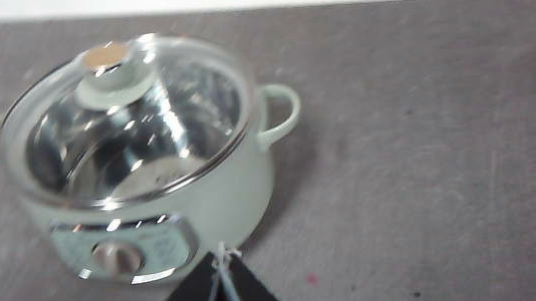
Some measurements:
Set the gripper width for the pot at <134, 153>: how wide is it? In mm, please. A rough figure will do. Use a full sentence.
The width of the pot at <134, 153> is 225mm.
